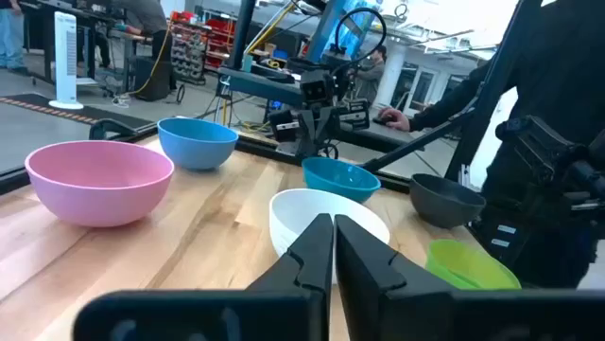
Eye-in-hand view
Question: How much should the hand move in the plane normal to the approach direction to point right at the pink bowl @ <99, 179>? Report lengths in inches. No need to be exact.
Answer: It's 10 in to the left and 3 in down in the gripper's frame.

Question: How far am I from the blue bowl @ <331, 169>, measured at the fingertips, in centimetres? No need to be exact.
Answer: I'd put it at 44 cm.

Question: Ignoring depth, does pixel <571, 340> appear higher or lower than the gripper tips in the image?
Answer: In the image, pixel <571, 340> appears lower than the gripper tips.

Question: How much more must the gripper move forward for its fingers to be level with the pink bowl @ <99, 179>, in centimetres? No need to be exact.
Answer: About 25 cm.

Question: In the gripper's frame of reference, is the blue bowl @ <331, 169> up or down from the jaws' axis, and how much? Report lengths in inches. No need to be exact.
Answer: The TCP, moving up or down in the end effector's frame to center on the blue bowl @ <331, 169>, needs to go 5 in down.

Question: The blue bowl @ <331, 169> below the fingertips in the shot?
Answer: No.

